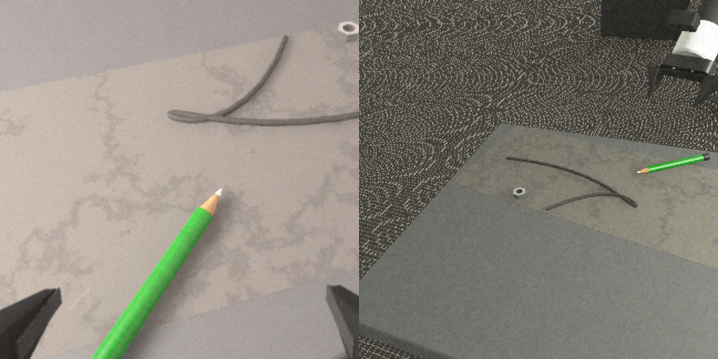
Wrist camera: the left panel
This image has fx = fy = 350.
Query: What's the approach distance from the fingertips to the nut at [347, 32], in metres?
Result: Close to 0.254 metres.
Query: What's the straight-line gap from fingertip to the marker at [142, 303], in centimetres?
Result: It's 10.7 centimetres.
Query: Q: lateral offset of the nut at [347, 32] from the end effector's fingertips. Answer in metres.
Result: Should be 0.128 metres to the right.
